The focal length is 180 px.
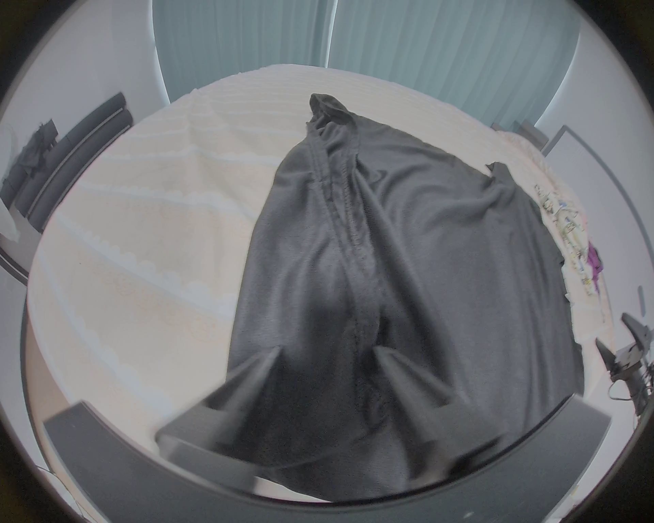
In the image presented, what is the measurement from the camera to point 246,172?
15.8cm

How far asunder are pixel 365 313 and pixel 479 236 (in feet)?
0.540

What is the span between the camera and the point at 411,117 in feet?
1.071

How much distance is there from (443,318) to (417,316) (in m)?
0.023

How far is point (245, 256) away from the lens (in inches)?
4.58

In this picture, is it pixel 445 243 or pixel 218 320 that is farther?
pixel 445 243

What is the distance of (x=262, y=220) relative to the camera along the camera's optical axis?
0.126 m

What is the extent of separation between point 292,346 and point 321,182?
0.135 meters

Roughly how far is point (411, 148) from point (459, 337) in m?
0.255

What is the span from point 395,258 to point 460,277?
0.064 metres

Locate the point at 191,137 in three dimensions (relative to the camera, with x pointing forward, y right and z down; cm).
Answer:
(18.9, -20.3, -18.6)

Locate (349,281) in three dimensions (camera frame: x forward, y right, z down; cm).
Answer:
(11.3, 1.5, 1.3)

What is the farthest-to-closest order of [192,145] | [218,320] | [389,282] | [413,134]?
[413,134]
[192,145]
[389,282]
[218,320]

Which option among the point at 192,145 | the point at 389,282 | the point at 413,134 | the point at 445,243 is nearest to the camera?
the point at 389,282

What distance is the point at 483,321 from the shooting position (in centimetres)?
11.0

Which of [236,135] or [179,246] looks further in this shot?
[236,135]

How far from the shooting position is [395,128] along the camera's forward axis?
0.248 m

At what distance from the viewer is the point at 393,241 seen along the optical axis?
0.436 ft

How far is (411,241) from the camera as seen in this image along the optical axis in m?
0.137

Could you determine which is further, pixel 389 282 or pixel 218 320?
pixel 389 282

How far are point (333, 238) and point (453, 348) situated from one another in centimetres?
11.7

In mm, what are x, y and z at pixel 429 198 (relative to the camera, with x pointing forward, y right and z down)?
(169, 111, -68)

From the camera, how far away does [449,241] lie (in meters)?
0.145
